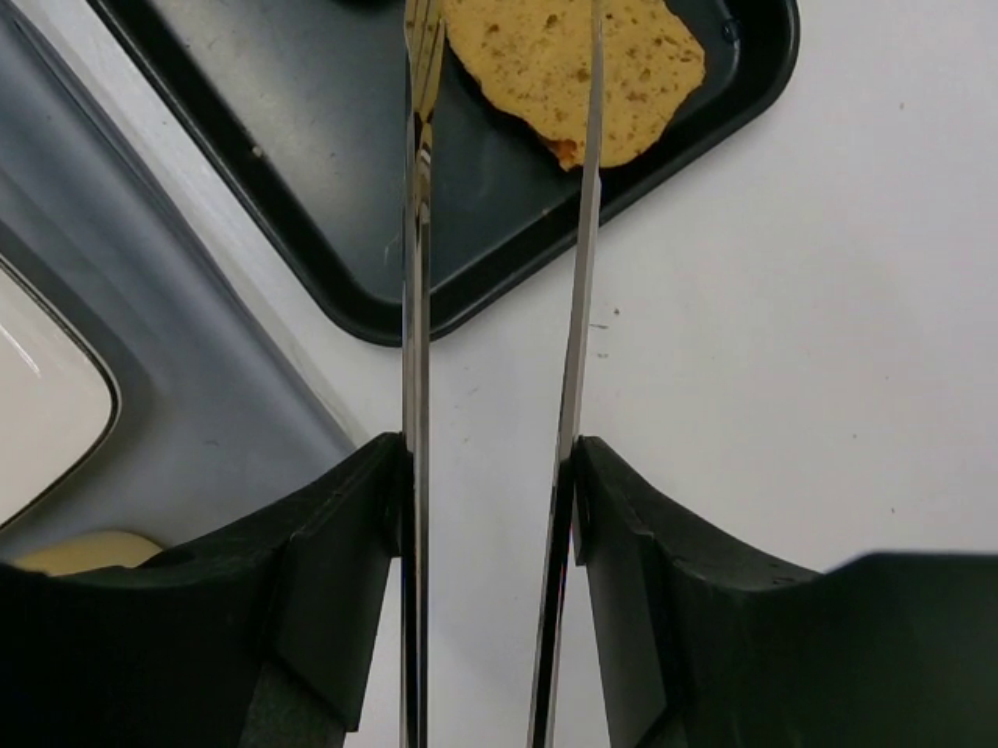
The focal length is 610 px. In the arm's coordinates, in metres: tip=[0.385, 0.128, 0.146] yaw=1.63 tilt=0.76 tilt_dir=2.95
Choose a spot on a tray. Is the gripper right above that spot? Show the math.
Tray: at (289, 86)
Spot straight below the gripper: (433, 371)
Gap right in the image ≈ -0.057 m
Gap up in the image ≈ 0.118 m
Image right, in the arm's axes = (cos(yaw), sin(yaw)) = (cos(1.63), sin(1.63)) = (-0.059, 0.998)
Image up, in the arm's axes = (-sin(yaw), cos(yaw)) = (-0.998, -0.059)
Move = gap right × image right + gap up × image up = -0.057 × (-0.059, 0.998) + 0.118 × (-0.998, -0.059) = (-0.114, -0.064) m
Goal = tip + move = (0.385, 0.128) + (-0.114, -0.064) = (0.271, 0.064) m
Distance to move = √((-0.114)² + (-0.064)²) = 0.131 m
Lined up (within 0.02 m)? 0.131 ≥ 0.02, so no
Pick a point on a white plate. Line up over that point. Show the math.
White plate: at (56, 396)
Spot straight below the gripper: (433, 371)
Gap right in the image ≈ -0.140 m
Gap up in the image ≈ -0.002 m
Image right, in the arm's axes = (cos(yaw), sin(yaw)) = (cos(1.63), sin(1.63)) = (-0.059, 0.998)
Image up, in the arm's axes = (-sin(yaw), cos(yaw)) = (-0.998, -0.059)
Move = gap right × image right + gap up × image up = -0.140 × (-0.059, 0.998) + (-0.002) × (-0.998, -0.059) = (0.010, -0.140) m
Goal = tip + move = (0.385, 0.128) + (0.010, -0.140) = (0.395, -0.012) m
Distance to move = √(0.010² + (-0.140)²) = 0.140 m
Lined up already (within 0.02 m)? 0.140 ≥ 0.02, so no
